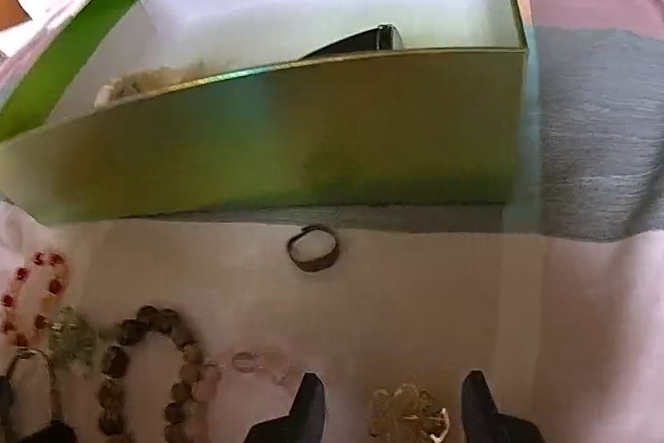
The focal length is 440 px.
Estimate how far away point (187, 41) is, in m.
0.274
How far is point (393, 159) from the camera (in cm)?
15.0
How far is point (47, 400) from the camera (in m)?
0.154
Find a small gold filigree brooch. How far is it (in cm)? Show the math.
Location: (408, 415)
Endpoints: (368, 426), (446, 410)
Size in the image = √((446 - 368)² + (426 - 410)²) = 80 px
Physical size ≈ 2.6 cm
Depth = focal length · physical size / size in the image = 440 · 2.6 / 80 = 14.3 cm
